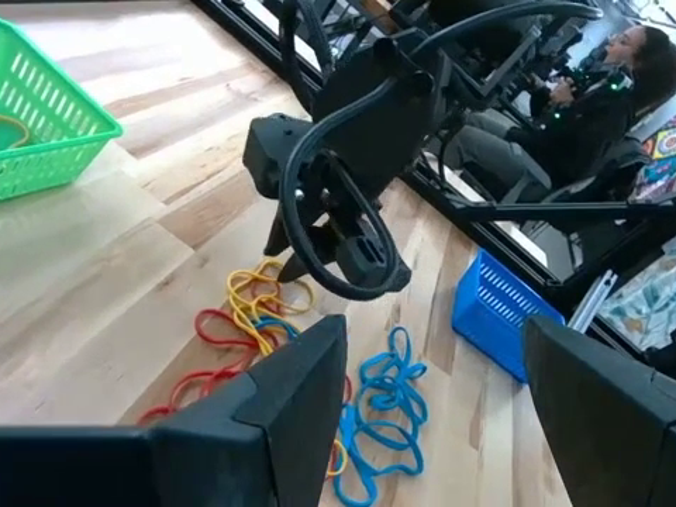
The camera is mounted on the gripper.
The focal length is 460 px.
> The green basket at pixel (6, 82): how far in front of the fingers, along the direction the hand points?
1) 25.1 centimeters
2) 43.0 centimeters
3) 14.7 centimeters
1
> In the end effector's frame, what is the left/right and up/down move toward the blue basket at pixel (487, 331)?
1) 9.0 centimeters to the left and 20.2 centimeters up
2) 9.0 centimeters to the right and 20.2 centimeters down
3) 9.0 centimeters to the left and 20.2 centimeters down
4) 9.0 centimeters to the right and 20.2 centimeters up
2
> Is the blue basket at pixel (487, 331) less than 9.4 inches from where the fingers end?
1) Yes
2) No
2
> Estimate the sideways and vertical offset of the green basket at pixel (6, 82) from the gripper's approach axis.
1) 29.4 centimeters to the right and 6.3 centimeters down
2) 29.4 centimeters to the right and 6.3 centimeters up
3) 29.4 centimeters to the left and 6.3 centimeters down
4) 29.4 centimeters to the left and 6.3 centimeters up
4
